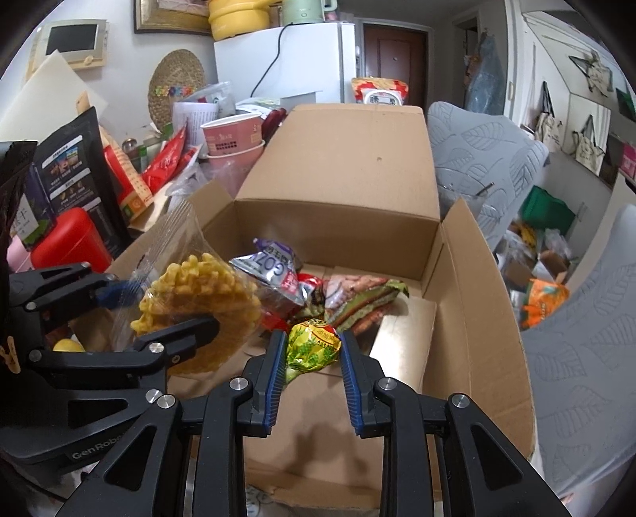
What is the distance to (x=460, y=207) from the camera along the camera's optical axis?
0.181 meters

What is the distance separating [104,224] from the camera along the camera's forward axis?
10.12 inches

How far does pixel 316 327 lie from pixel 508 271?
4.657ft

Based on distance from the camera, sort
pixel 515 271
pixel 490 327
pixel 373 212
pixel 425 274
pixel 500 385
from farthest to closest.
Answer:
pixel 515 271 → pixel 425 274 → pixel 373 212 → pixel 490 327 → pixel 500 385

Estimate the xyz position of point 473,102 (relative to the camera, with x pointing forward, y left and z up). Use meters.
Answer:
(1.184, -1.180, 1.246)

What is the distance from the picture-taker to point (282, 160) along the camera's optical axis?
11.34 inches

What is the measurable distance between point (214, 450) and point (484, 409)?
0.376ft

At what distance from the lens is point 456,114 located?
470 millimetres

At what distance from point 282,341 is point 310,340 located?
0.042ft

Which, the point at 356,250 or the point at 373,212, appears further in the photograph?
the point at 356,250

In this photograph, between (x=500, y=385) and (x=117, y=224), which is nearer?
(x=500, y=385)

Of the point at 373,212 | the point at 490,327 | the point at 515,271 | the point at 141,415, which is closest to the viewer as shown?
the point at 141,415

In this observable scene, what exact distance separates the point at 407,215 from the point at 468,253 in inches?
3.42

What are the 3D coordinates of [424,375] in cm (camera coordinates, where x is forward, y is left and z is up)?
(17.3, -9.1, -8.5)

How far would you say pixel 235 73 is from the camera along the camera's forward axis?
0.630 m

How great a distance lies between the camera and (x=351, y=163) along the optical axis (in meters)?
0.266

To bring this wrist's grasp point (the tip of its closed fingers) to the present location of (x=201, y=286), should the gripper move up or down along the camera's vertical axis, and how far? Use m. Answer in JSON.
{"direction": "up", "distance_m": 0.028}

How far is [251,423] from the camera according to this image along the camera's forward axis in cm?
6.2

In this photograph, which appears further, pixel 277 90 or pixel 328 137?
pixel 277 90

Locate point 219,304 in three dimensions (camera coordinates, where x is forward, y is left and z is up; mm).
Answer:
(134, 55, -19)

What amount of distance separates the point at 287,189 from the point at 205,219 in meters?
0.095

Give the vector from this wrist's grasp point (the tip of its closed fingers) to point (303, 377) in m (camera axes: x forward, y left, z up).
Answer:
(0.068, 0.010, -0.055)

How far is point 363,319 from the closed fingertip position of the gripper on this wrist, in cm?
6.8

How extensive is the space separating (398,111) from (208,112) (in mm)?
332

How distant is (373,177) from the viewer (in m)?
0.251

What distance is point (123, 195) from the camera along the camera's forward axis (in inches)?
9.94

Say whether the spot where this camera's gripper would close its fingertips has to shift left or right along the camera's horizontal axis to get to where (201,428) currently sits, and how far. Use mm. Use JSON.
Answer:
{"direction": "left", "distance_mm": 37}
